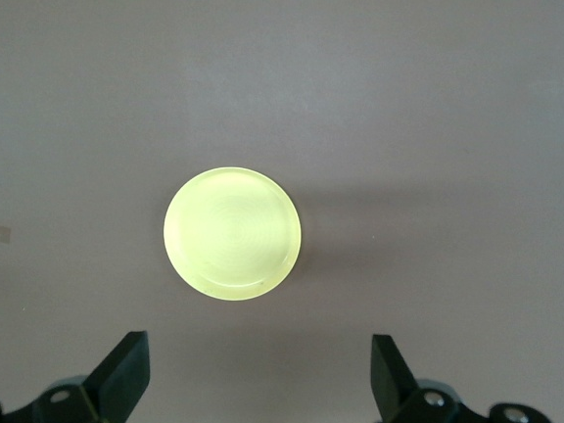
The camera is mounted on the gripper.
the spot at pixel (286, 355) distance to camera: 55.5 centimeters.
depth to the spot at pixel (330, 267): 53.1 centimeters.
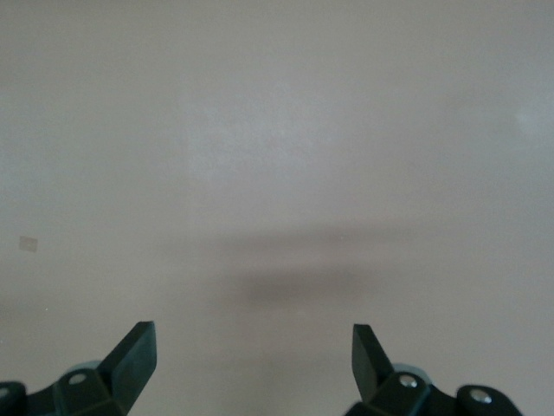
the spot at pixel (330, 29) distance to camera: 53.0 centimeters.
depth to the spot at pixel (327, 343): 57.2 centimeters.
